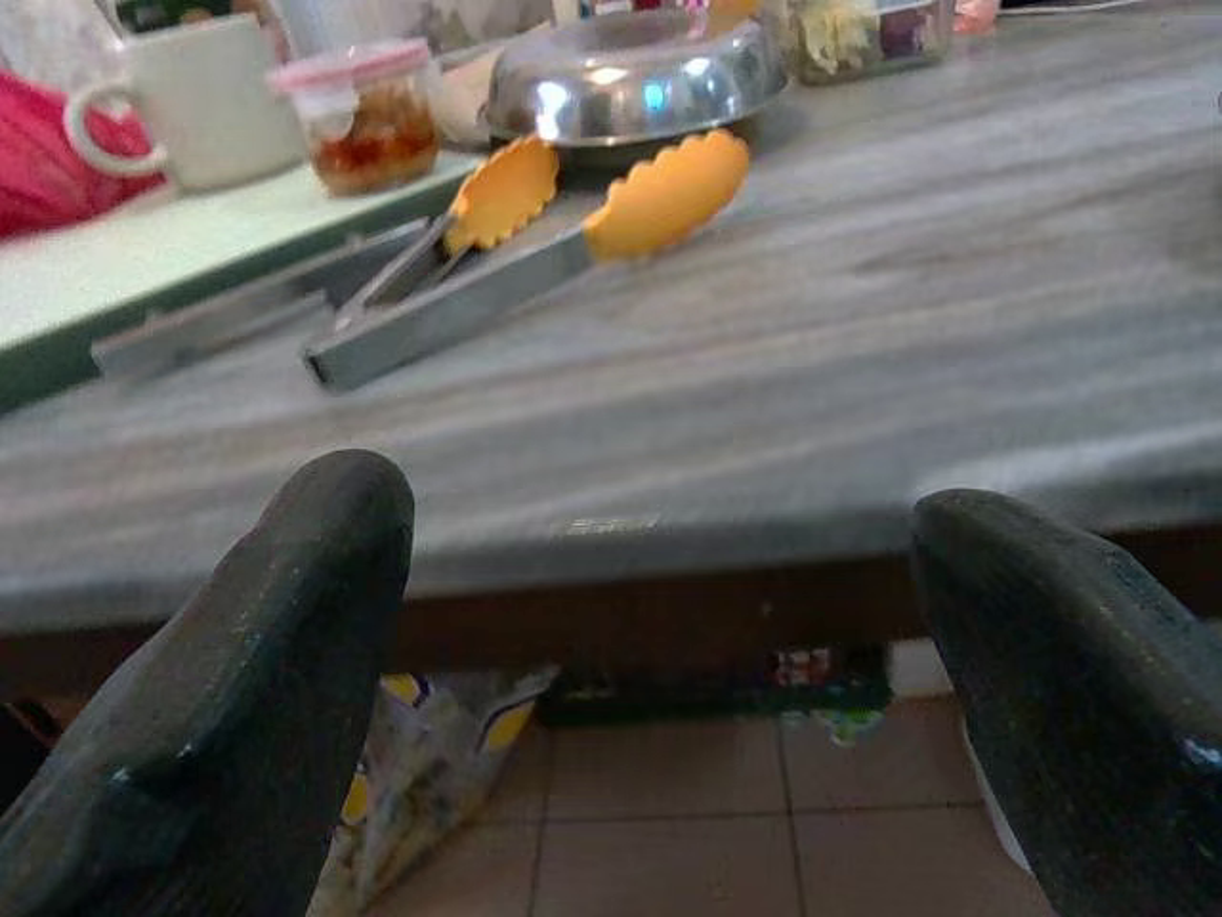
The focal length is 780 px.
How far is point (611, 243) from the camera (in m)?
0.300
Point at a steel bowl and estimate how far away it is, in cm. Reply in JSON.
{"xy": [621, 77], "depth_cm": 37.7}
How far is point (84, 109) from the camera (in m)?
0.441
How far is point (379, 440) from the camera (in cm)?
23.4
